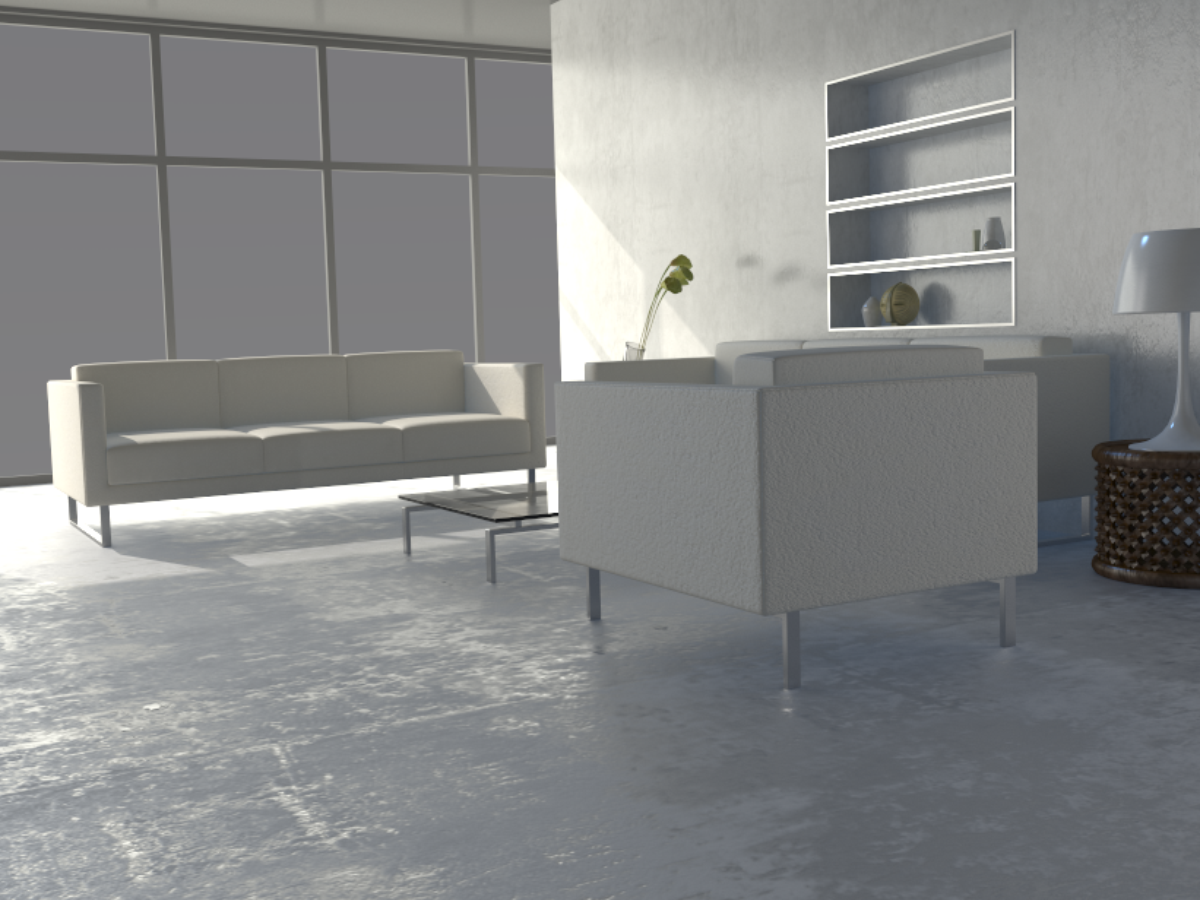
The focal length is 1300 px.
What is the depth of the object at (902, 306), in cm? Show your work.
Edges: (901, 281), (901, 326)
True span ≈ 17.2 cm
Span in the image = 326 - 281 = 45 px
Distance from the camera = focal length * true span / span in the image = 1300 * 17.2 / 45 = 496.9 cm
